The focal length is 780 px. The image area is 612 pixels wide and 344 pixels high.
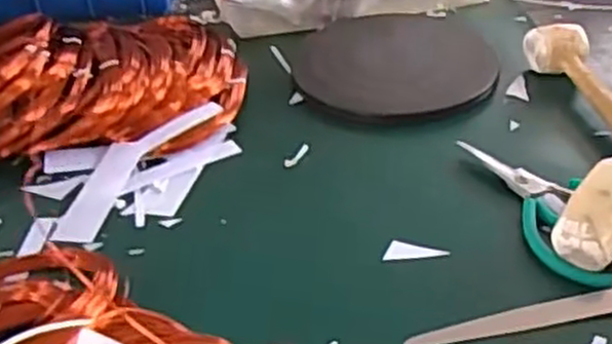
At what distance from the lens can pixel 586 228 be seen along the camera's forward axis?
1.582 feet

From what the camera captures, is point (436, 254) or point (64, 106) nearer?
point (436, 254)

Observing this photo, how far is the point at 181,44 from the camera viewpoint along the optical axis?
75.6 cm

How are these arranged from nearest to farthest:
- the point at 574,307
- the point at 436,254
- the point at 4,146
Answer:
the point at 574,307 < the point at 436,254 < the point at 4,146

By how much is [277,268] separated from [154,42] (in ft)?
1.022

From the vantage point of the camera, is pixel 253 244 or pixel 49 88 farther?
pixel 49 88

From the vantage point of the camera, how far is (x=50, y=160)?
2.166 feet

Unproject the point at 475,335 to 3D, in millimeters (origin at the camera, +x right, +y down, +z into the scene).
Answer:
(106, 101, 478)

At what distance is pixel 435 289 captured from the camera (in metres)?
0.510

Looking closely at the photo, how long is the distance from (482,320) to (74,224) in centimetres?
30.8

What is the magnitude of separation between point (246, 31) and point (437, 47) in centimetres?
20.1

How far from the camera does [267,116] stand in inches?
27.70

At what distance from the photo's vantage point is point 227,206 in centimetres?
60.6

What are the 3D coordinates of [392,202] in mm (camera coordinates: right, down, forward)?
(66, 23, 589)

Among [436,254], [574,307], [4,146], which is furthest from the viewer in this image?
[4,146]

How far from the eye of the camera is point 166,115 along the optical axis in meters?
0.698

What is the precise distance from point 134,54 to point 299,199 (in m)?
0.232

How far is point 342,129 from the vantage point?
683 mm

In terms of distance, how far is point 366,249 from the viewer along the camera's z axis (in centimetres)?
54.9

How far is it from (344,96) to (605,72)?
26.2cm

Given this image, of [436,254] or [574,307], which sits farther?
[436,254]

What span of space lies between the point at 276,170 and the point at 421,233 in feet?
0.462

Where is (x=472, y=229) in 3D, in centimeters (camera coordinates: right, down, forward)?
(12.0, 4.1, 55.3)
